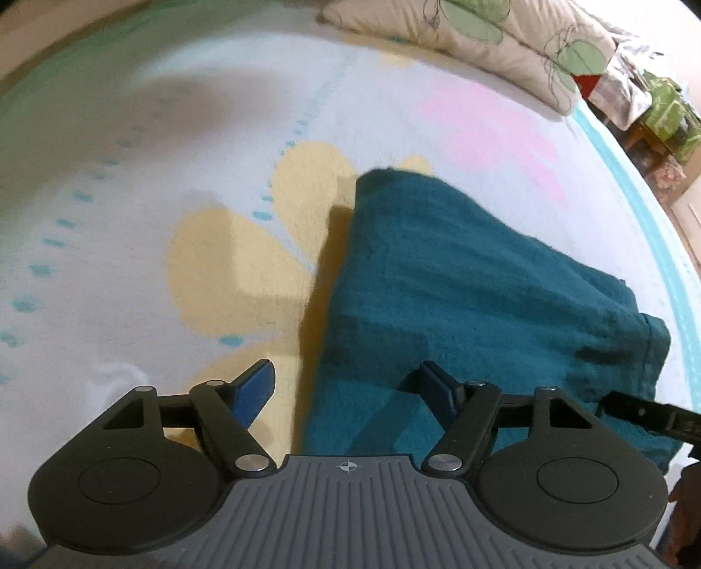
Is the bedspread at (175, 145) in front of the surface at (221, 453), as seen from the camera?

no

Please compute the straight-line distance between the pants at (460, 280) and the surface at (421, 118). In mm, please. Digits only.

264

What is the depth value of the pants at (460, 280) in mm? Digits only.

165

Which is farther away in this picture, the surface at (219, 123) or the surface at (421, 118)?

surface at (421, 118)

How much extra depth does the surface at (380, 62) have over the surface at (394, 225) in mm? Digits only.

227

Quick one: depth of the surface at (606, 239) in mm? Digits only.

320

Distance from the bedspread at (175, 145) to the surface at (221, 453) in mm? Digits only.

268

